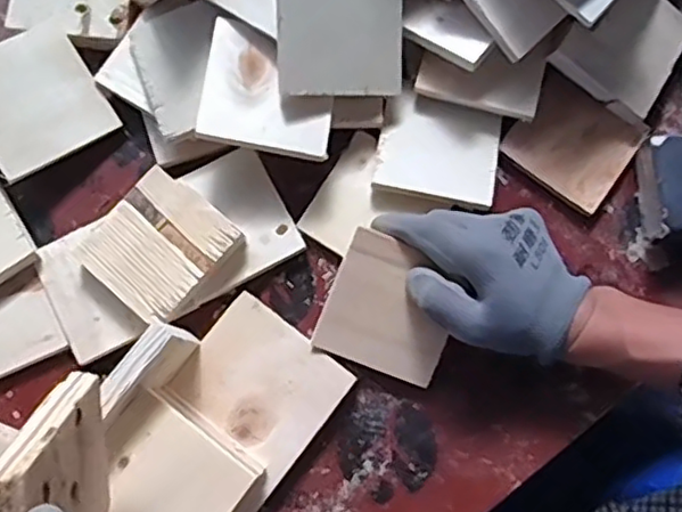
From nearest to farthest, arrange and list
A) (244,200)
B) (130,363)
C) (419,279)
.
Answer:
(130,363) → (419,279) → (244,200)

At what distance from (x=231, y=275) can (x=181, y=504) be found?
160mm

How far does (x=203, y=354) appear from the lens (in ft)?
1.66

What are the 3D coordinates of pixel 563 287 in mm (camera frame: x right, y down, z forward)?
(149, 21, 479)

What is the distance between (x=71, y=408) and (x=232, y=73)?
257mm

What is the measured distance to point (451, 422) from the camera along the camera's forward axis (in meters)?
0.51

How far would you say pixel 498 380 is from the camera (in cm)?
52.1

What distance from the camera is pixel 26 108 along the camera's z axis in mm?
525

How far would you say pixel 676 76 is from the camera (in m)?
0.56

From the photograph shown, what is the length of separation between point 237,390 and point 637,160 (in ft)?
1.14

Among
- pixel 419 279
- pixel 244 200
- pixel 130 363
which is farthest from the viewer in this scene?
pixel 244 200

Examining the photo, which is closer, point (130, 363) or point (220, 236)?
point (130, 363)

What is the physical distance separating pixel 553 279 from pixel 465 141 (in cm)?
12.8

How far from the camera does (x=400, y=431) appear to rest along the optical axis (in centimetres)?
51.1

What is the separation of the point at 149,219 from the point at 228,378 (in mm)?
124

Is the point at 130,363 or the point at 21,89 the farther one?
the point at 21,89

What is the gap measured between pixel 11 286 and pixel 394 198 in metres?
0.29

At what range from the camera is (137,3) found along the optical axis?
0.55m

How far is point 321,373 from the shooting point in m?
0.50

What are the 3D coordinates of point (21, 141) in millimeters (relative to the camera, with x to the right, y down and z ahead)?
(-231, -82, 522)

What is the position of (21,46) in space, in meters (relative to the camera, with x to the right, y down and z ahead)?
(-0.232, -0.152, 0.524)

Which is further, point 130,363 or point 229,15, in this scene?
point 229,15

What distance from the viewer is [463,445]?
1.670ft
